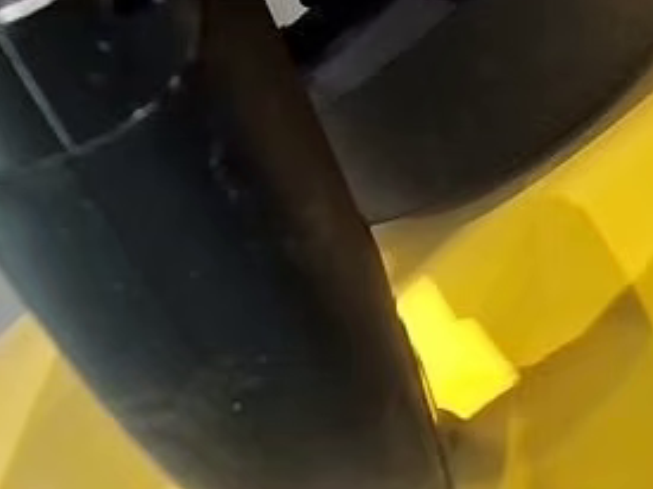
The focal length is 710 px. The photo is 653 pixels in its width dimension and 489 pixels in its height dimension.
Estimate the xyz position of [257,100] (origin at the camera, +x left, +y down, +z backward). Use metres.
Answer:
(0.006, -0.013, -0.064)

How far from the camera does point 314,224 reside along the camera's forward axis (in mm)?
70

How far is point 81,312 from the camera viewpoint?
6.6cm

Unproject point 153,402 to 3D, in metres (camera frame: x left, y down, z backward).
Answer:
(0.017, 0.015, -0.071)

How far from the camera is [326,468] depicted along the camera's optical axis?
7.6cm

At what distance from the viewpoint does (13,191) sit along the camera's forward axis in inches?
2.30

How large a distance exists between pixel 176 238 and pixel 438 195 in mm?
112

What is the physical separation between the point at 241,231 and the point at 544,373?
0.213 ft

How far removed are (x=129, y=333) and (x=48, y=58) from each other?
1.03 inches

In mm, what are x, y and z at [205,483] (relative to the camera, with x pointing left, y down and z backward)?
(12, 24, -76)

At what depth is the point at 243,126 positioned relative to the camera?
6.3 centimetres

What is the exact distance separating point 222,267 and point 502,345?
0.232 ft

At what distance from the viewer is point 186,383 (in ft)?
0.23

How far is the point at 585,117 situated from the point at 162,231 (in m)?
0.12

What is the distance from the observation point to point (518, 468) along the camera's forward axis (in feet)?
0.33

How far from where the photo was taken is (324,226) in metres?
0.07

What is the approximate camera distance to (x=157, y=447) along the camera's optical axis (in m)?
0.07
